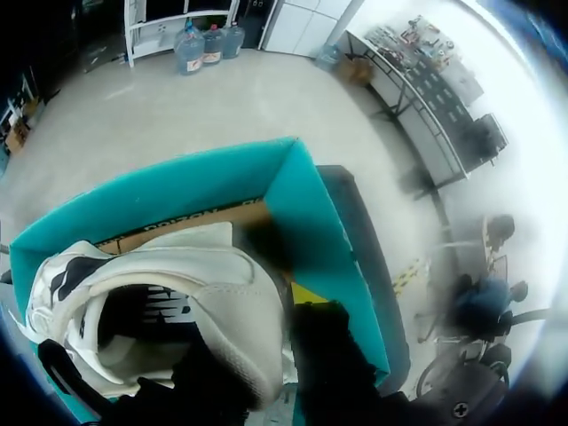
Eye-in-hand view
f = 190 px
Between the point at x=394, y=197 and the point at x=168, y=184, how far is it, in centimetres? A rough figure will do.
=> My estimate is 191 cm.
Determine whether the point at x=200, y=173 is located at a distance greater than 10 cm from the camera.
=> Yes.
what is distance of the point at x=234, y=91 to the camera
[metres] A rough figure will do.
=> Around 1.37 m.
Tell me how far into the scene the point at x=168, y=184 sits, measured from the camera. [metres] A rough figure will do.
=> It's about 0.15 m away.
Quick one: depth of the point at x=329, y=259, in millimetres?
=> It's about 184 mm away.
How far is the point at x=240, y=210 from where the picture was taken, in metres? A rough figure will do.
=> About 0.28 m from the camera.
